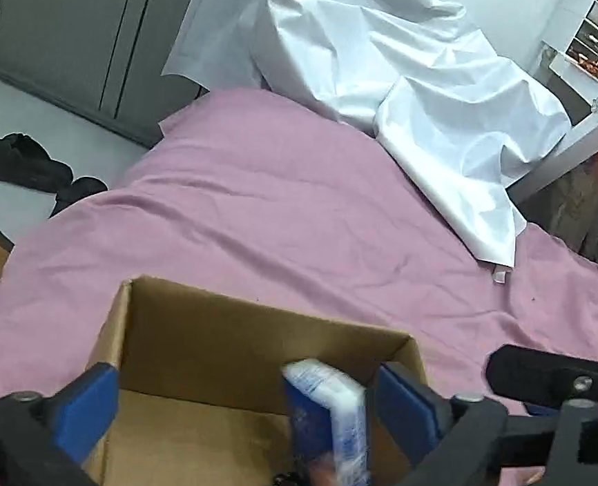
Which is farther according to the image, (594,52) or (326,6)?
(594,52)

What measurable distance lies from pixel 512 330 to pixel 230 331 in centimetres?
31.2

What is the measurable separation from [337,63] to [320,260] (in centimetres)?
35.7

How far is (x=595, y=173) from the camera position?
0.910 meters

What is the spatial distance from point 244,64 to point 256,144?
241 mm

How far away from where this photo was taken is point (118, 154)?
119.3cm

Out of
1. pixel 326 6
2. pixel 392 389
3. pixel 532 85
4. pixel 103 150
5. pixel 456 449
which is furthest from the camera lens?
pixel 103 150

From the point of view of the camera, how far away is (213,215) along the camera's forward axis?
408 mm

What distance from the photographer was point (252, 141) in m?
0.522

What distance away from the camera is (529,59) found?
0.959 meters

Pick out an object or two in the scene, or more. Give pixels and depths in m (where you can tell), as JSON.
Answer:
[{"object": "blue tissue pack", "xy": [327, 430]}, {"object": "pink bedsheet", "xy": [324, 230], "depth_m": 0.455}, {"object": "white sheet", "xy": [365, 64], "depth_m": 0.708}, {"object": "cardboard box", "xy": [255, 333], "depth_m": 0.244}]

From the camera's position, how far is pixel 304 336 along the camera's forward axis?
24.8 centimetres

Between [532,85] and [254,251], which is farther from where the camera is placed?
[532,85]

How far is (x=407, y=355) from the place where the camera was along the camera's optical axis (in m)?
0.252

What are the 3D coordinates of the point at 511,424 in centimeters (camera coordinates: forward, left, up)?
(9.2, -4.3, -3.6)

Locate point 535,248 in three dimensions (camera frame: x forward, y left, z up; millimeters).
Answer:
(601, -298, -6)

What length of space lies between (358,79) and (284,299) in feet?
1.378

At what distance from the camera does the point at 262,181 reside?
47.5cm
